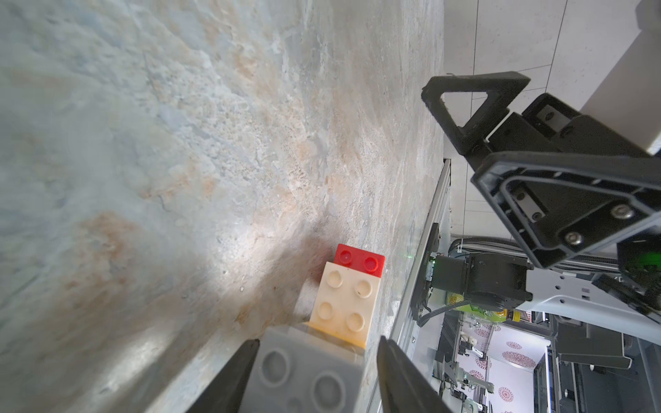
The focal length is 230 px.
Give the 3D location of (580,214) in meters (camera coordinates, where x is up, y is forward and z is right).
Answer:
(0.001, 0.123, 0.139)

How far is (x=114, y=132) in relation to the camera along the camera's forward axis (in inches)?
2.46

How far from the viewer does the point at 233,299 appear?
0.099 meters

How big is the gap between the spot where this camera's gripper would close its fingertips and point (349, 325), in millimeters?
27

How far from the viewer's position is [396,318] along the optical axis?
1.101 ft

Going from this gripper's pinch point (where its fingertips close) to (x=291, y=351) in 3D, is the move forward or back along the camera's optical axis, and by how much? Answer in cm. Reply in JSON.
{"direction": "back", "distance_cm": 1.7}

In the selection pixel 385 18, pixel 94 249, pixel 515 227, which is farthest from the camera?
pixel 385 18

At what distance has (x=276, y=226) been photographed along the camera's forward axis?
115 mm

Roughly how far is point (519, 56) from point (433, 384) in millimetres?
898

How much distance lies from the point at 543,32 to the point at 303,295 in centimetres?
59.6

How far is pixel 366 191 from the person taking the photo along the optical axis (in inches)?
7.78

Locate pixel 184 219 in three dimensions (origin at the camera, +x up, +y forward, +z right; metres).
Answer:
(-0.001, 0.079, -0.047)

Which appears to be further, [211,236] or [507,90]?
[507,90]

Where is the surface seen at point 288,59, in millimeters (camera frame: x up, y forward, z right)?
(70, 110, -15)

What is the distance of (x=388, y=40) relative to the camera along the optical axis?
20.1 centimetres

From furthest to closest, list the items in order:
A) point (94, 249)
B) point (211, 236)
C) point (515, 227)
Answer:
point (515, 227)
point (211, 236)
point (94, 249)

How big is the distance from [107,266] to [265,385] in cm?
5.7

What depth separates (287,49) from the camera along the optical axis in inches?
4.28

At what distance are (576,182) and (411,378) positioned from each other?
131 mm

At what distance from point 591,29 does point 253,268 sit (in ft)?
2.107

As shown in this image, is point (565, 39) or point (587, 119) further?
point (565, 39)

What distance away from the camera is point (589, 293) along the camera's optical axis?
33.6 cm

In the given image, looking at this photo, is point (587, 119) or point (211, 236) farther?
point (587, 119)

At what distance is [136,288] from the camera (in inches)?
2.76

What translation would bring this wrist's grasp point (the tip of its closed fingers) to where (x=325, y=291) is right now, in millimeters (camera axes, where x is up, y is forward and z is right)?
(11, 33, 3)

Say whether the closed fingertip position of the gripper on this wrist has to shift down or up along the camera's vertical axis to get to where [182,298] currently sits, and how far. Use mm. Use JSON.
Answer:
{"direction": "up", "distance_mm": 24}

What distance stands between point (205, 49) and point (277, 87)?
34mm
